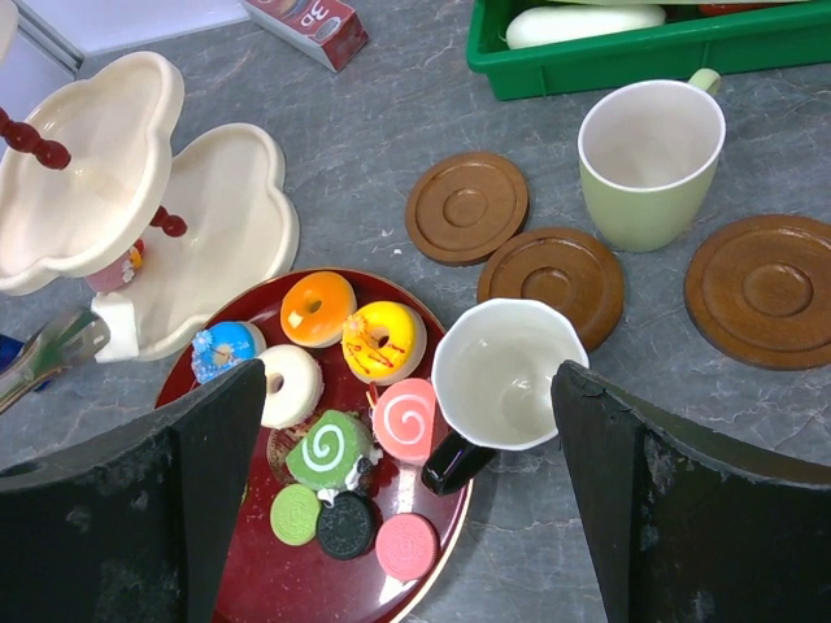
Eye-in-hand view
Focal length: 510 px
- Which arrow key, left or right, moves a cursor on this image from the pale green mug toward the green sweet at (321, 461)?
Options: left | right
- left
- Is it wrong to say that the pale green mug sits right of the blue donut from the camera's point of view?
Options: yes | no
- no
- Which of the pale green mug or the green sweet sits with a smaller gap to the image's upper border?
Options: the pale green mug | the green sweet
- the pale green mug
